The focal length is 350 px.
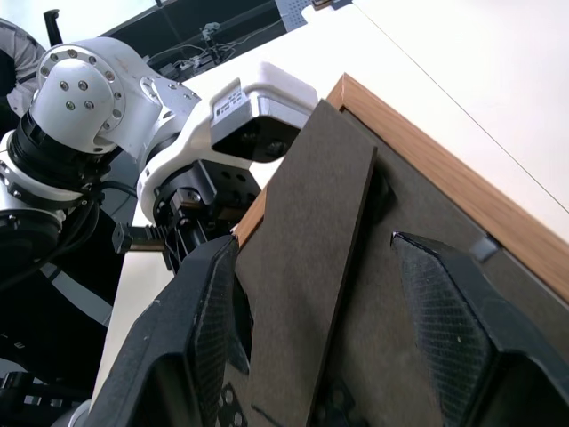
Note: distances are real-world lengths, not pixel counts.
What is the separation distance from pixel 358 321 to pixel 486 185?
58 millimetres

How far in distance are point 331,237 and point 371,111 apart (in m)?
0.045

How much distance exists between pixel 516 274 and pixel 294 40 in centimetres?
60.3

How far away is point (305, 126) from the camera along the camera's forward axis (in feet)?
0.430

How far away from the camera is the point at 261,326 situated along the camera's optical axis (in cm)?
13.8

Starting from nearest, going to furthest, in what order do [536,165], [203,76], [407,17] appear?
[536,165] < [407,17] < [203,76]

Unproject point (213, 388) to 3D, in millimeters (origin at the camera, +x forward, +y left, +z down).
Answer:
(71, 14, 36)

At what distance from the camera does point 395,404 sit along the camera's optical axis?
0.349 feet

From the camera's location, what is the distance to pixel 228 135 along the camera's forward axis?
0.160 metres

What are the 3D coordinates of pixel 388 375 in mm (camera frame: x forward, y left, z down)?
(109, -34, 51)

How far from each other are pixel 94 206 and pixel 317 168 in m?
0.249

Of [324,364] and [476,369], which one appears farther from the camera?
[324,364]

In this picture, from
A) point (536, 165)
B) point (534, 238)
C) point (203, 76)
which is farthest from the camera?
point (203, 76)

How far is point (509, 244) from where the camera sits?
0.090 m

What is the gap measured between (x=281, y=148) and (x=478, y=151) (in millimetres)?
221

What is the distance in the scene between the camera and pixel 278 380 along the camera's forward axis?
5.16 inches

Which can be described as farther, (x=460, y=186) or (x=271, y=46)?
(x=271, y=46)

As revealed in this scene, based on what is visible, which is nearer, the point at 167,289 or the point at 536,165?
the point at 167,289

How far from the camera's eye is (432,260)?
7.9cm

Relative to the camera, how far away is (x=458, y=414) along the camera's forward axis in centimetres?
6.8

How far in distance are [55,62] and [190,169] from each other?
102 mm

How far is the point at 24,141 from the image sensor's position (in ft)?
0.723

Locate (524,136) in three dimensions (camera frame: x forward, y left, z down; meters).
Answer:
(0.298, -0.210, -0.066)
